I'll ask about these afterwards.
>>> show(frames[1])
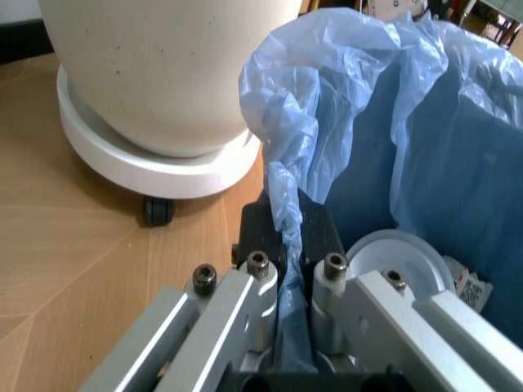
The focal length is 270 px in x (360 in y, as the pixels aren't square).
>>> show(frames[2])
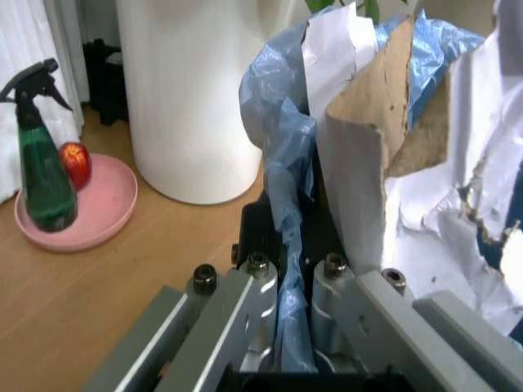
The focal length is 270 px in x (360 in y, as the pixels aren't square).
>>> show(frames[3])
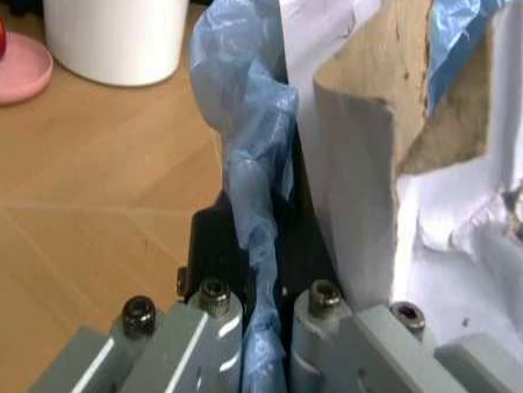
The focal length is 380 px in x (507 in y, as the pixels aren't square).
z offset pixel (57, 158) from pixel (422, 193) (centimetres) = 57.1
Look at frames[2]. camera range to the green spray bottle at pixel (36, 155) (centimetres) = 43.2
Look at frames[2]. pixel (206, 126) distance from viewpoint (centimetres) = 52.0
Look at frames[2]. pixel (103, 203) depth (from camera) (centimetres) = 55.4
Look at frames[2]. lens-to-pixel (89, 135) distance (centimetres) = 68.1
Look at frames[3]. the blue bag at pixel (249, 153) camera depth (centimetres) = 10.3
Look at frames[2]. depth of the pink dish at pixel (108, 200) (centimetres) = 56.1
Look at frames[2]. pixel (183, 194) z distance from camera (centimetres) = 60.0
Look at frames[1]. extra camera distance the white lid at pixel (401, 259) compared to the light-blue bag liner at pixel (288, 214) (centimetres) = 10.3
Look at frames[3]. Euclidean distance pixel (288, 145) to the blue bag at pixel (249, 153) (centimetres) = 1.2
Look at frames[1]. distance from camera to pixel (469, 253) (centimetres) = 20.3
